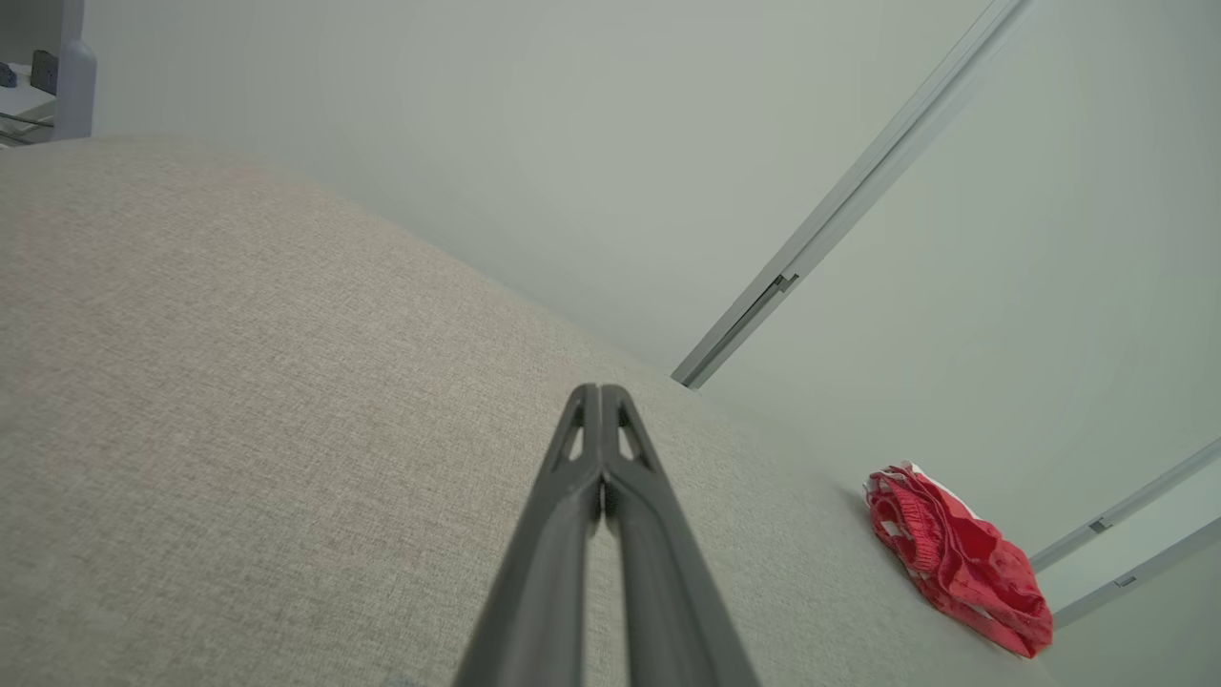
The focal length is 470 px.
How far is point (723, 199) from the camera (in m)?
0.665
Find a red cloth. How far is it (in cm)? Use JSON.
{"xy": [973, 575], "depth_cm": 40.4}
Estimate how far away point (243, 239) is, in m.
0.285
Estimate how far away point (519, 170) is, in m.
0.633
